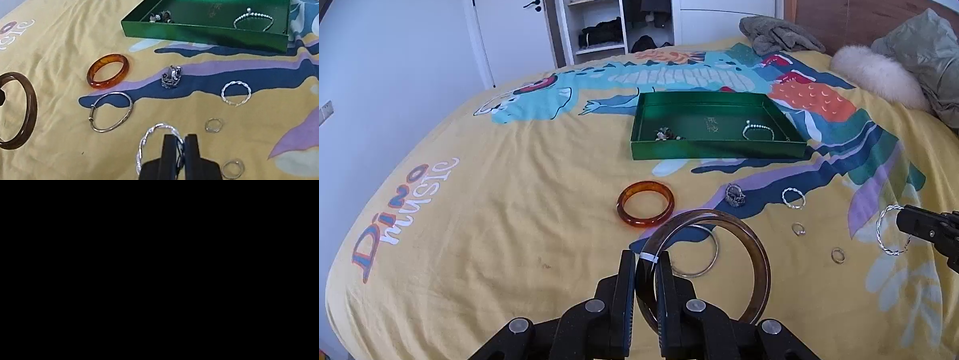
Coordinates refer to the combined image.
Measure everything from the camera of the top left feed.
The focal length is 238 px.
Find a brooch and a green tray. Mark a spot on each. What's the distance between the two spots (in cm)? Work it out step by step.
Brooch: at (171, 77), depth ≈ 33.1 cm
Green tray: at (203, 35), depth ≈ 37.6 cm
Gap in the image plane ≈ 8.3 cm
Depth gap = 37.6 − 33.1 = 4.5 cm
Total distance = √(gap in the image plane² + depth gap²) = √(8.3² + 4.5²) = 9.4 cm
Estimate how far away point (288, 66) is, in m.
0.31
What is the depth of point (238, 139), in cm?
24.6
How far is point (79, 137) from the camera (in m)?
0.29
